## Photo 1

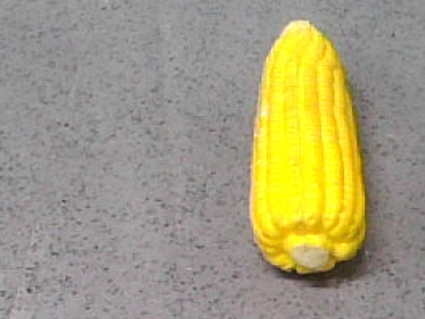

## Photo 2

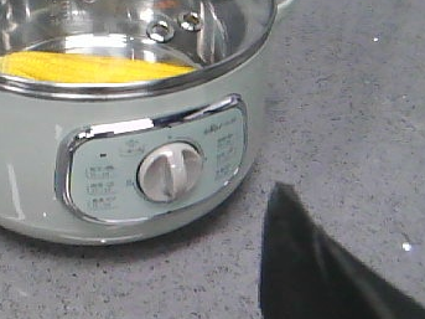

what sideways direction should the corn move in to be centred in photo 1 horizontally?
left

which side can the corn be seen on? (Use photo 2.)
left

